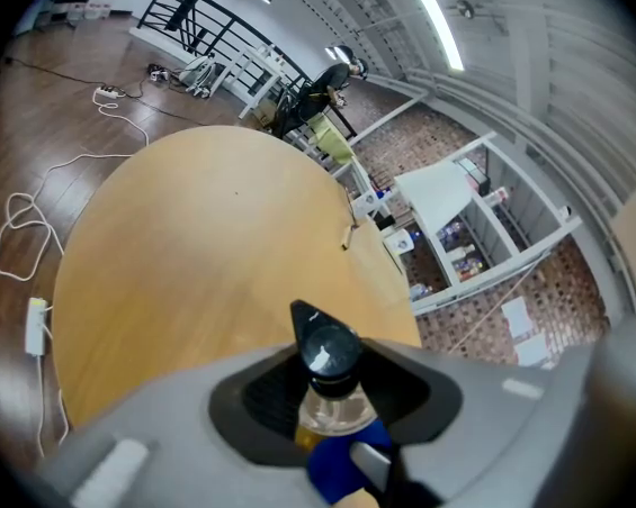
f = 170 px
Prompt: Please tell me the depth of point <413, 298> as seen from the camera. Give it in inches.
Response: 44.2 in

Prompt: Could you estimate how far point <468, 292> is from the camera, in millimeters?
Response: 1148 mm

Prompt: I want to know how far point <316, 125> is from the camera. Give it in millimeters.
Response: 1909 mm

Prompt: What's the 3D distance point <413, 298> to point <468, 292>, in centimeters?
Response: 60.4 cm

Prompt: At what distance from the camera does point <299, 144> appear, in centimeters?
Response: 250.2 cm

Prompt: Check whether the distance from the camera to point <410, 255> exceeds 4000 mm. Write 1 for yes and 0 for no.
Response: 0

